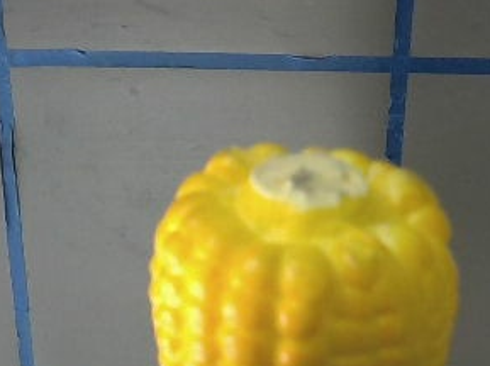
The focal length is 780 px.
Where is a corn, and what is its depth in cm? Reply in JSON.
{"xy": [304, 290], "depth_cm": 10.7}
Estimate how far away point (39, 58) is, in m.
0.475
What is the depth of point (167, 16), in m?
0.461
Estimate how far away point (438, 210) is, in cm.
12.3
